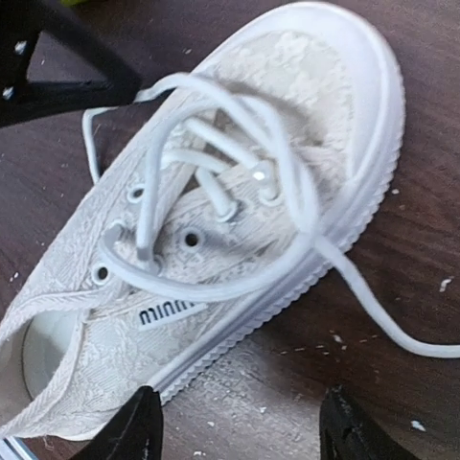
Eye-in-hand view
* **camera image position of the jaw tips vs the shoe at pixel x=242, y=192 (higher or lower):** Lower.
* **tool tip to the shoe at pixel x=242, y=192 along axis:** 4 cm.
